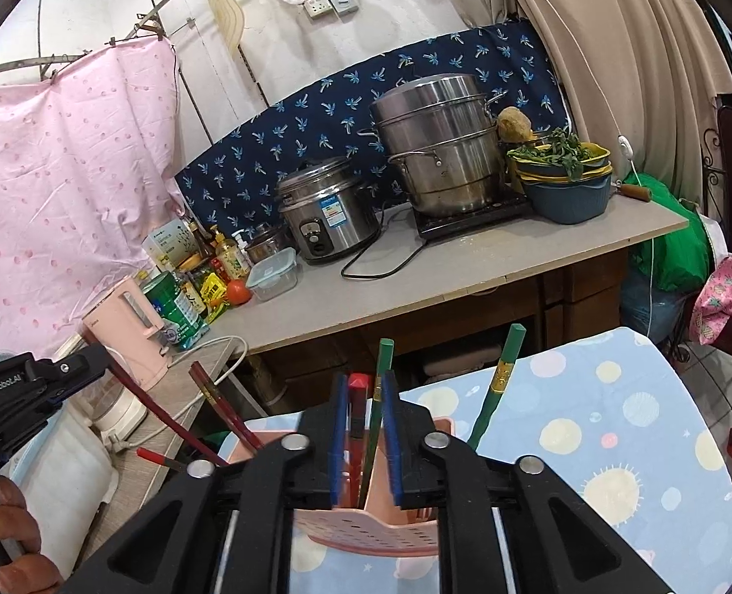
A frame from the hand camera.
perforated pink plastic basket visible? yes
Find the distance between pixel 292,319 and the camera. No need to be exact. Close to 66 cm.
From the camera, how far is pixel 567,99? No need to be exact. Approximately 66 cm.
